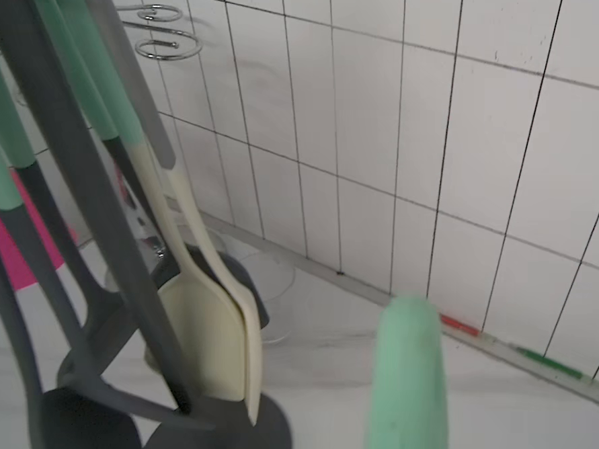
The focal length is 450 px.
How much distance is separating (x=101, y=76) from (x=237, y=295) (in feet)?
0.542

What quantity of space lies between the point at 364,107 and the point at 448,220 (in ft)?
0.466

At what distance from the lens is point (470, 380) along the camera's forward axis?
0.457 m

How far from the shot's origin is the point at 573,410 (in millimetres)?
415

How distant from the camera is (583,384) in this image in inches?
17.23

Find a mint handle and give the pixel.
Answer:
[404,389]

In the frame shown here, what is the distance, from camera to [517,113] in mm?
360

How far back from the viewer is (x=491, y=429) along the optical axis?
0.417m

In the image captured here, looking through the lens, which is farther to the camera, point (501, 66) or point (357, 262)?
point (357, 262)

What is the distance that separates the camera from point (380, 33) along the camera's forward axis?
412mm

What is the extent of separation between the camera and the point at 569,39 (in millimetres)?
305

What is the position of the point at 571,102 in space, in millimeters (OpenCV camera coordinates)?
(217, -92, 325)

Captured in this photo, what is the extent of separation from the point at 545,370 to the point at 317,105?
37.6cm

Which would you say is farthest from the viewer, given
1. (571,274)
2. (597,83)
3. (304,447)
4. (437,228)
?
(437,228)

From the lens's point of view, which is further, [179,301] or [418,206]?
[418,206]

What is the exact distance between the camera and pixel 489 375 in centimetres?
45.9

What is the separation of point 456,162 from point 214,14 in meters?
0.307

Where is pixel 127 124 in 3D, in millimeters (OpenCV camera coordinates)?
(-93, -53, 289)
